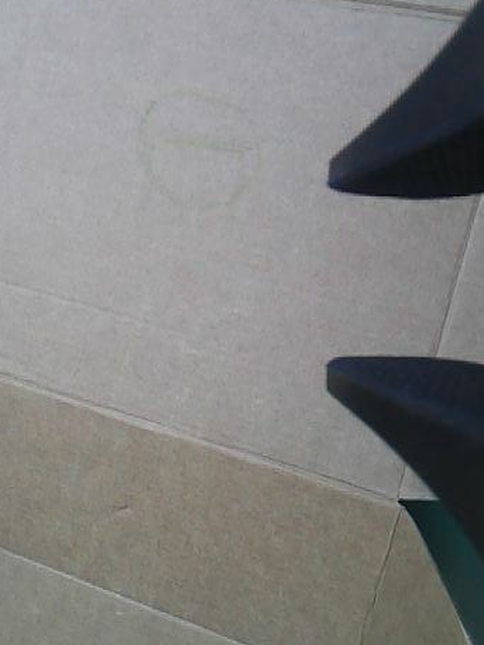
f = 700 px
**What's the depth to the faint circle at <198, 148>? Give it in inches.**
11.3 inches.

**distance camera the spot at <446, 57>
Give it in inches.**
3.3 inches.

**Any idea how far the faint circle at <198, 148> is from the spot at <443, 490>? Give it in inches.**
8.9 inches.

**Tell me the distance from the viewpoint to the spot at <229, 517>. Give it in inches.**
12.4 inches.

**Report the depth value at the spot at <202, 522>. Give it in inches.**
12.5 inches.

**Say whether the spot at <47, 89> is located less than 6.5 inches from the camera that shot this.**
Nope.

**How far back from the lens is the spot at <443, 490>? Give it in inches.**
3.3 inches.

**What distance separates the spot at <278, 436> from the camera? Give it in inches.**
11.9 inches.

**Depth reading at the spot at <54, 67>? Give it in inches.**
11.7 inches.

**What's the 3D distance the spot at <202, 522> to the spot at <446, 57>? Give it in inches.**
10.5 inches.

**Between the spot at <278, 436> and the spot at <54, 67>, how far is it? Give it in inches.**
7.4 inches.

